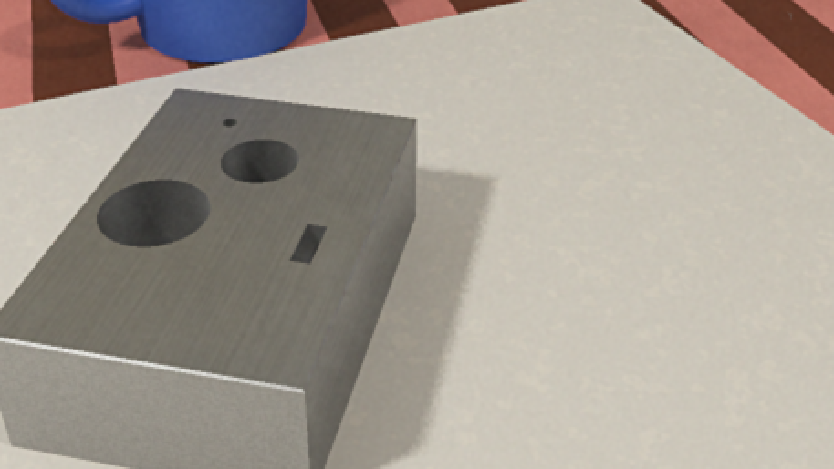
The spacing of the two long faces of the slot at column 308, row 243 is 5 mm.
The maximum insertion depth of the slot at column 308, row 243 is 6 mm.
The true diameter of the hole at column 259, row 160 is 21 mm.
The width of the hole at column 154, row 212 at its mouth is 28 mm.
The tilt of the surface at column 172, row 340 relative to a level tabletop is 0 degrees.
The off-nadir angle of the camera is 52 degrees.
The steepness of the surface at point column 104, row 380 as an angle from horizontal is 90 degrees.
